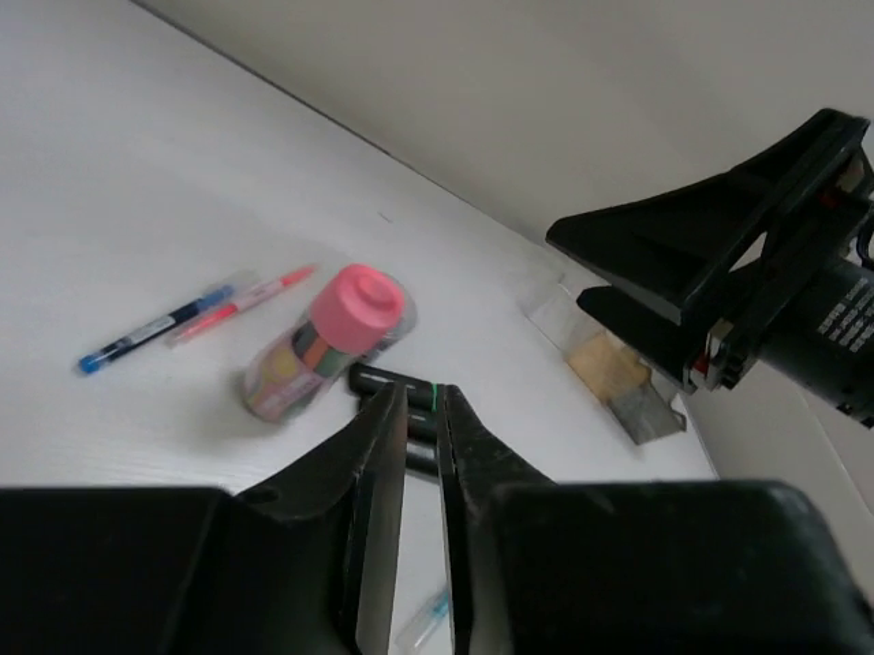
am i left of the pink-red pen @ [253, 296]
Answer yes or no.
no
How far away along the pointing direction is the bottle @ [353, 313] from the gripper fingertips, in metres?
~0.098 m
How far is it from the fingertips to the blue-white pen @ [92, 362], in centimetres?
~22.8 cm
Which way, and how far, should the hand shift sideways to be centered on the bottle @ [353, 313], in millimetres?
left 38 mm
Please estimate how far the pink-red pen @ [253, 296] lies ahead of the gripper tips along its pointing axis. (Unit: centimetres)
~18.2 cm
